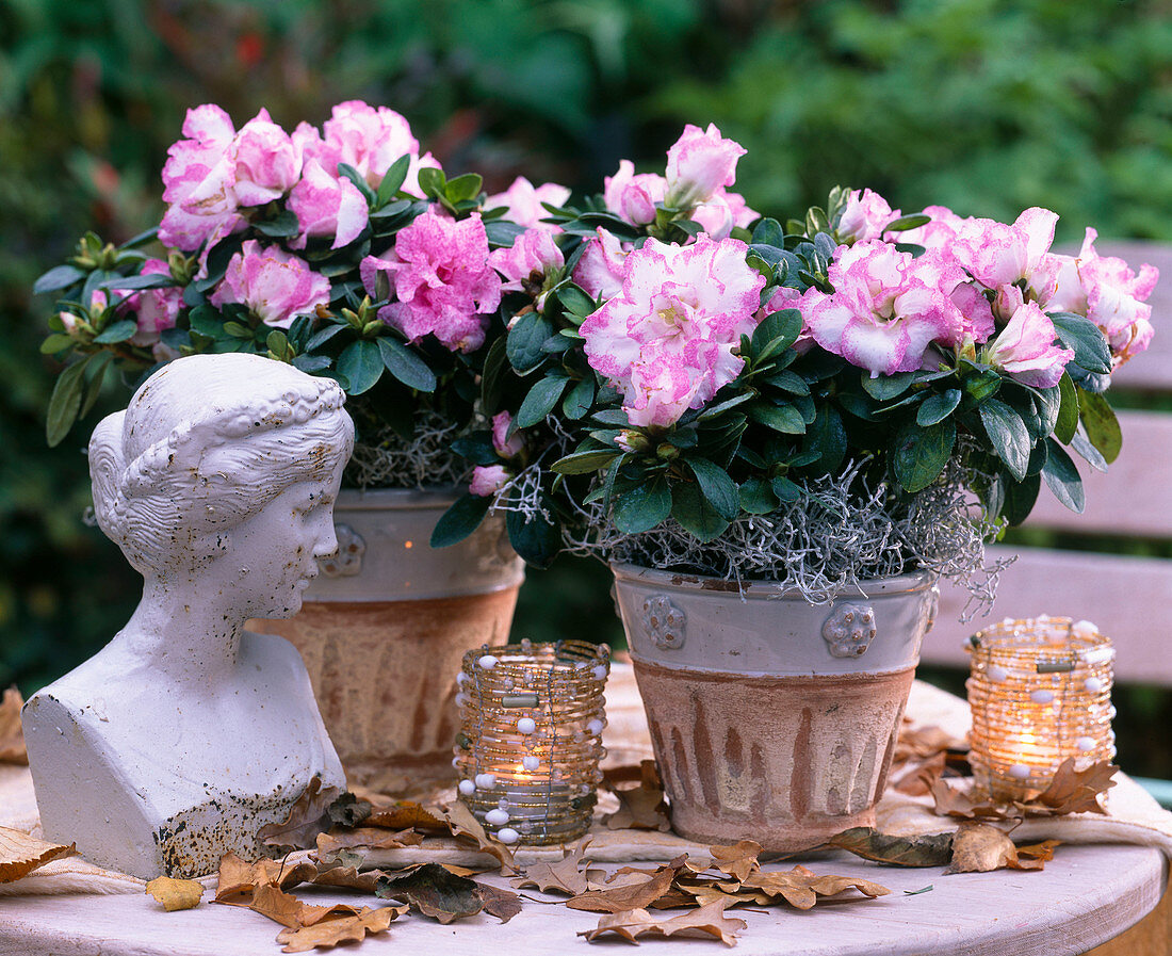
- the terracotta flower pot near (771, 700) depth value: 86.3 cm
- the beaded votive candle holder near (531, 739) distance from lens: 88.0 cm
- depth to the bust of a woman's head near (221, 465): 81.8 cm
